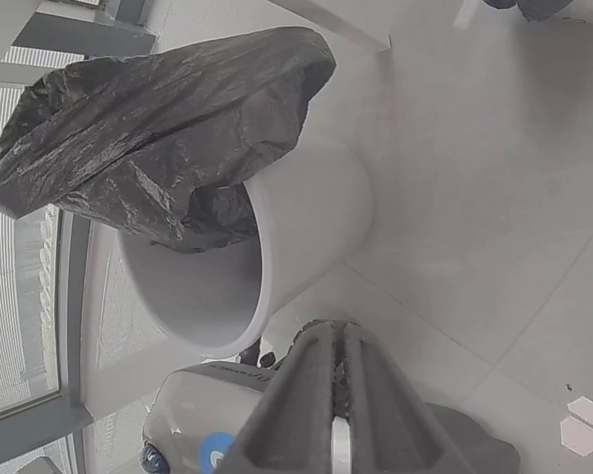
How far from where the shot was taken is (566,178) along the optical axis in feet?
1.062

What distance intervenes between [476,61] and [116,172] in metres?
0.377

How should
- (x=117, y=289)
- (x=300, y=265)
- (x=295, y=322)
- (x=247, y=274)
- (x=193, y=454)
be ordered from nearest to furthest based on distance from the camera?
(x=300, y=265), (x=193, y=454), (x=247, y=274), (x=295, y=322), (x=117, y=289)

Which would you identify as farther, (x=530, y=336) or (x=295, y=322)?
(x=295, y=322)

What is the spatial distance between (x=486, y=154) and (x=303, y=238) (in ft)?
0.771

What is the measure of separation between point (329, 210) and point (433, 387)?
0.315 m

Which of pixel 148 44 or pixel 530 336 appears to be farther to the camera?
pixel 148 44

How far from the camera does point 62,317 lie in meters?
1.123

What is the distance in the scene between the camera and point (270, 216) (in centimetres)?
26.2

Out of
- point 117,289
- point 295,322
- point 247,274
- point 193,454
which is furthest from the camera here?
point 117,289

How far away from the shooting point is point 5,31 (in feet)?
0.679

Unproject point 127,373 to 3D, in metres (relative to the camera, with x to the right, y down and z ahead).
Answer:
(-0.495, 0.417, 1.042)

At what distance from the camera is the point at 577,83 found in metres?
0.288

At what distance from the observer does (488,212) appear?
0.384 meters

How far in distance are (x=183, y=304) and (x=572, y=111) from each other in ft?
1.536

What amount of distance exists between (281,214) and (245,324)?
0.141 metres

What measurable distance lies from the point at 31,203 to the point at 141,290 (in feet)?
0.530

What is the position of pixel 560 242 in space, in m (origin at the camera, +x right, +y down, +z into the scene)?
(0.288, 0.020, 0.345)

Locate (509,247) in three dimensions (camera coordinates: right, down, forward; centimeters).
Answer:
(24.2, 2.2, 38.0)

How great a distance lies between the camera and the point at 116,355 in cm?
106.1

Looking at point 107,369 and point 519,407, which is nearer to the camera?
point 519,407

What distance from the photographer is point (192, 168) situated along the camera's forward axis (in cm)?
24.6

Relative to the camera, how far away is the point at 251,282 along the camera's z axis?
47.5cm
